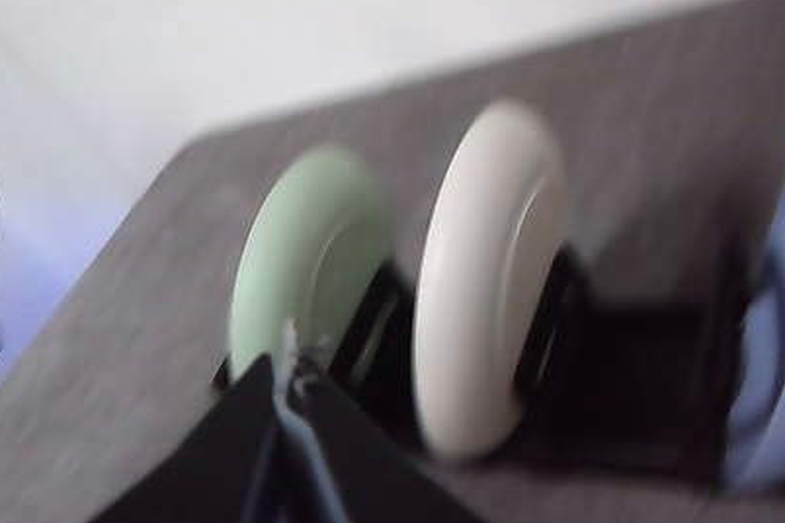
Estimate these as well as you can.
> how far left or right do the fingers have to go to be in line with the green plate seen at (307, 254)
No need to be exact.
14 mm to the right
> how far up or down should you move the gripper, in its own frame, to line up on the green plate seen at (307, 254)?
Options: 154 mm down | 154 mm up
154 mm down
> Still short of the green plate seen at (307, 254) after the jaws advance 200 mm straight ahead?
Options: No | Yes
Yes
